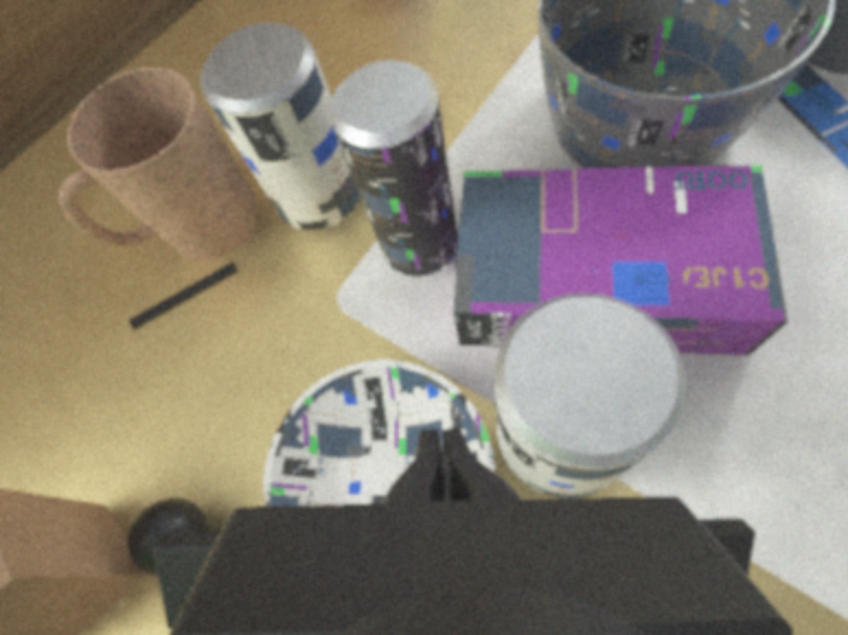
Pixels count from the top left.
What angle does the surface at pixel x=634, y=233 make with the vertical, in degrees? 90
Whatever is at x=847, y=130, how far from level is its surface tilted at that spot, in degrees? 0
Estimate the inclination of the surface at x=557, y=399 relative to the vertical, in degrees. 90
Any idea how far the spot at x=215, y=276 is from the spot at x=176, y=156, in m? 0.10
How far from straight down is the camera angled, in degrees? 26
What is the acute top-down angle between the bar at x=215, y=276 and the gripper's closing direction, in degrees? 28
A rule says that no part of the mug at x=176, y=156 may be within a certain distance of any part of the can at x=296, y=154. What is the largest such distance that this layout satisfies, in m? 0.01
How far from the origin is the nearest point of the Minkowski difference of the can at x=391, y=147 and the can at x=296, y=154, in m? 0.03
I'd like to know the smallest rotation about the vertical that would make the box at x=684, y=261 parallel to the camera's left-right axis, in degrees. 5
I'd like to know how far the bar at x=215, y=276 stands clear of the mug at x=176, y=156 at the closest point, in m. 0.01
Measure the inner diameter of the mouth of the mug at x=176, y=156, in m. 0.08
